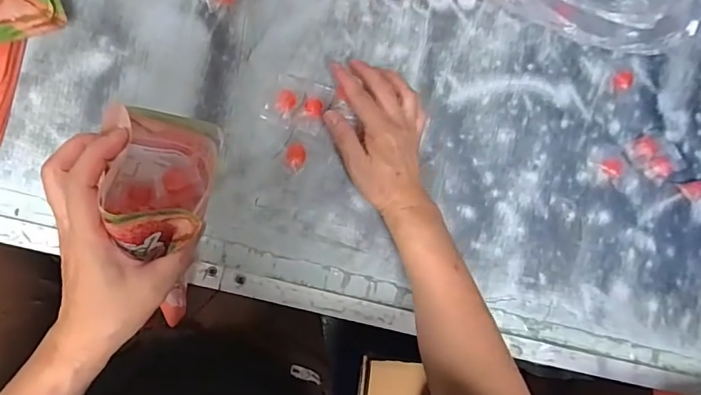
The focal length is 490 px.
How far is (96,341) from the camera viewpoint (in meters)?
0.310

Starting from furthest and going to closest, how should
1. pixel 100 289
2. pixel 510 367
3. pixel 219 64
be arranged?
pixel 219 64 > pixel 510 367 > pixel 100 289

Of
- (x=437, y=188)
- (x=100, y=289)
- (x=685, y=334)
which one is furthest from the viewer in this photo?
(x=685, y=334)

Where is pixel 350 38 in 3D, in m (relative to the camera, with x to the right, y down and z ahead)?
(-0.004, -0.175, 0.564)

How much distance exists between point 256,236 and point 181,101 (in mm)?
162

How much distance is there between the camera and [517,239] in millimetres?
601

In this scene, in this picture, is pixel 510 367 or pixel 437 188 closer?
pixel 510 367

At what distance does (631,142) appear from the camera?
658mm

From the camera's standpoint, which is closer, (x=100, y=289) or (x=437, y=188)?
(x=100, y=289)

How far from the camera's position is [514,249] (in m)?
0.598

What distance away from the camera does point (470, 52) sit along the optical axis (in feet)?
1.996

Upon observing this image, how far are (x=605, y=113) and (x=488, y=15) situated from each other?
186 mm

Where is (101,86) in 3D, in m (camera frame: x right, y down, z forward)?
(-0.259, -0.115, 0.482)

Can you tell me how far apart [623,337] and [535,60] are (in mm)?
346

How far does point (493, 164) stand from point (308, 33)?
259mm

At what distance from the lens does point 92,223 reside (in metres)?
0.295

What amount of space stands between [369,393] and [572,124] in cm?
45.7

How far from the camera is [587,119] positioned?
0.645m

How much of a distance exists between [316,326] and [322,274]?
5.57 inches

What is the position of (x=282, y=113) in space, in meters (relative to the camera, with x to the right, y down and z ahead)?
(-0.075, -0.088, 0.522)

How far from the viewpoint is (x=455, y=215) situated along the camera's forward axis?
58.3 centimetres

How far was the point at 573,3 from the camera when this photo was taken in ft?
1.801

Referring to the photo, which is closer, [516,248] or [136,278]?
[136,278]
